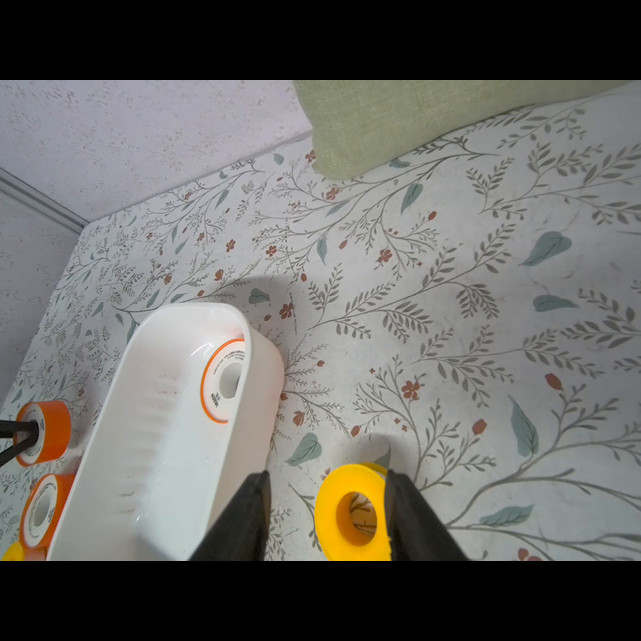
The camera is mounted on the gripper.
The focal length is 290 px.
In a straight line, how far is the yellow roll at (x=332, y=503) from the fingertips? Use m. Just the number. 0.110
